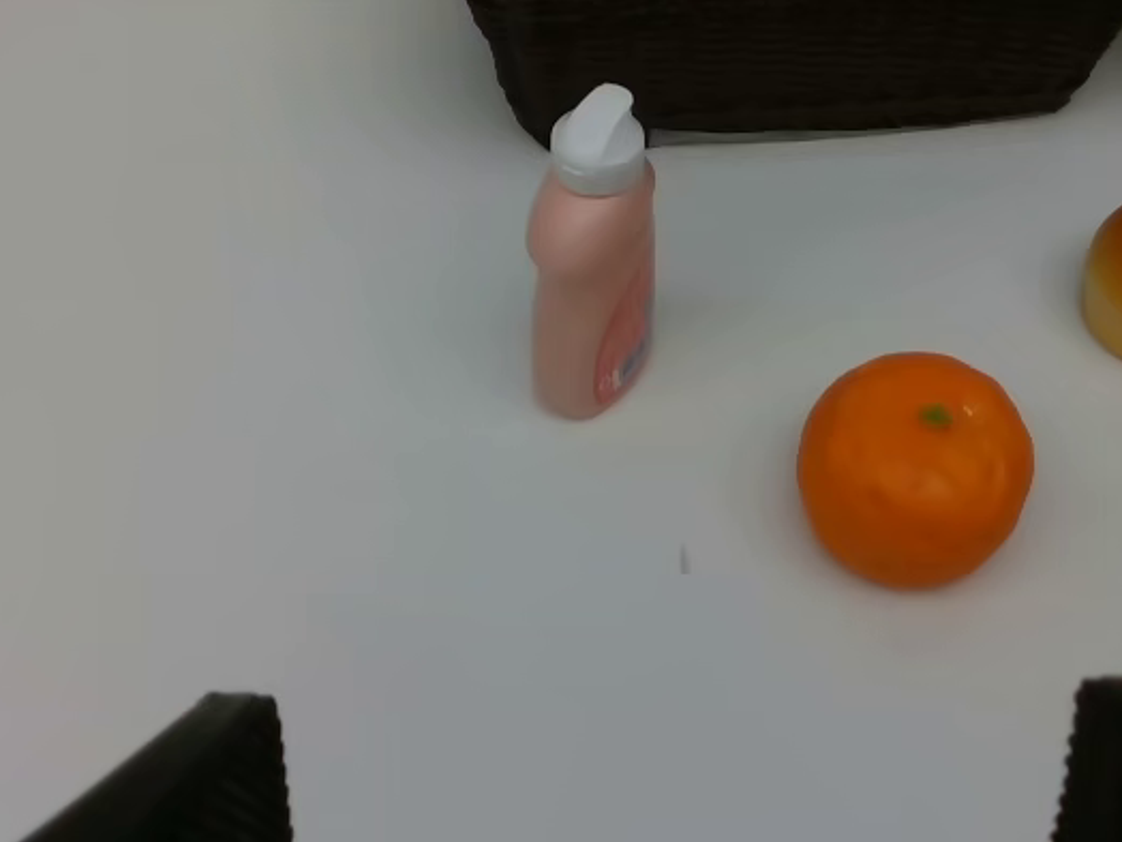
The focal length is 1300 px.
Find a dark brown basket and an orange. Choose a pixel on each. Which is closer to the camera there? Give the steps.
Dark brown basket: pixel (739, 5), depth ≈ 47.2 cm
Orange: pixel (915, 446), depth ≈ 38.6 cm
Compare the depths: 38.6 < 47.2
Closer: orange
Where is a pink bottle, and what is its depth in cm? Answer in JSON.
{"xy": [592, 230], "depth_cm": 39.0}
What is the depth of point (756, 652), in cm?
40.1
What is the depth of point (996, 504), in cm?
38.2
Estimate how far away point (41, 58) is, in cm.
55.3
